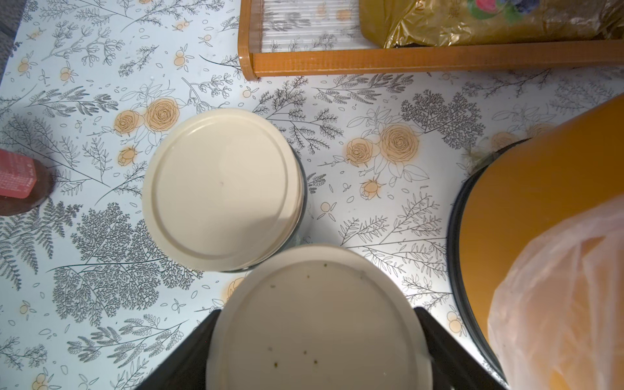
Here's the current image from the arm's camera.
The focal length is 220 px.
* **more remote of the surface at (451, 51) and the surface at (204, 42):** the surface at (204, 42)
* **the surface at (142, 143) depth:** 24 centimetres
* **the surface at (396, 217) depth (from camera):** 21 centimetres
